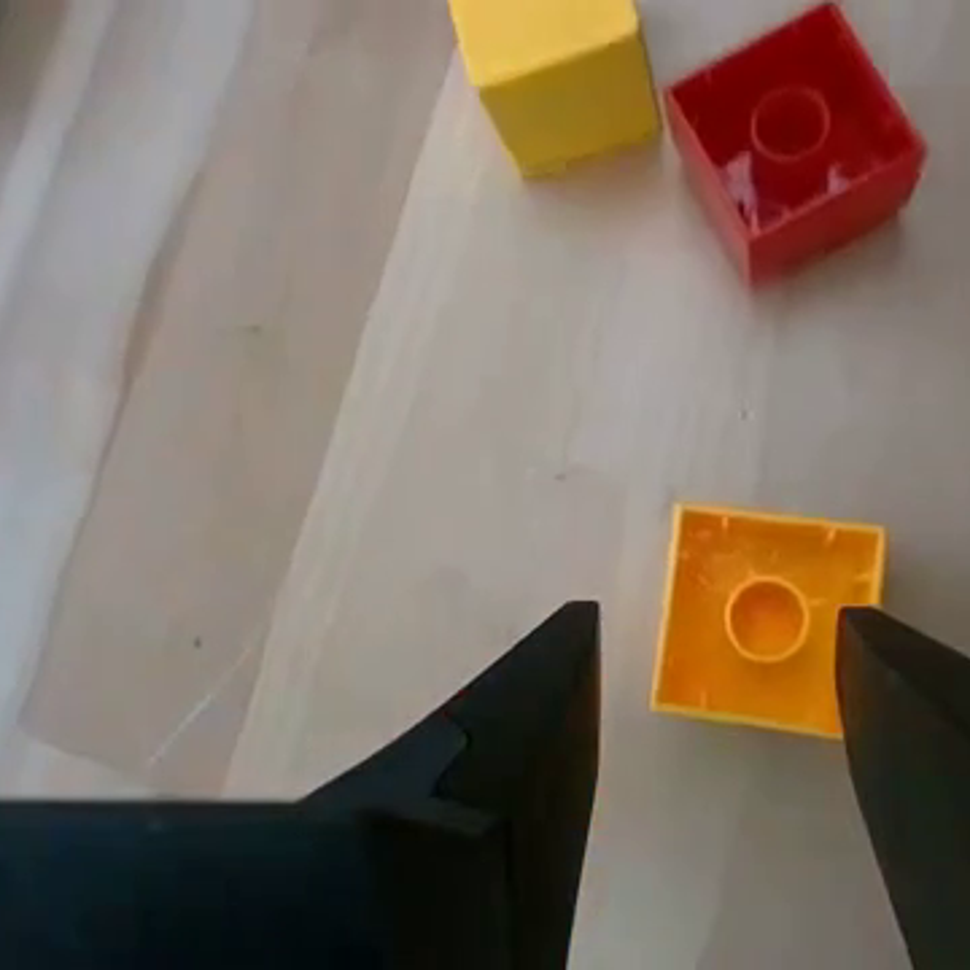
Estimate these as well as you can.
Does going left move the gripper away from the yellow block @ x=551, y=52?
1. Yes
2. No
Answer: 2. No
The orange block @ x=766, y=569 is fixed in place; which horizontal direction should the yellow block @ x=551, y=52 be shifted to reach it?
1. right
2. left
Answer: 1. right
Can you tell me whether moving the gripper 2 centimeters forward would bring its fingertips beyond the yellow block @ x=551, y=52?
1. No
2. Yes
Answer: 1. No
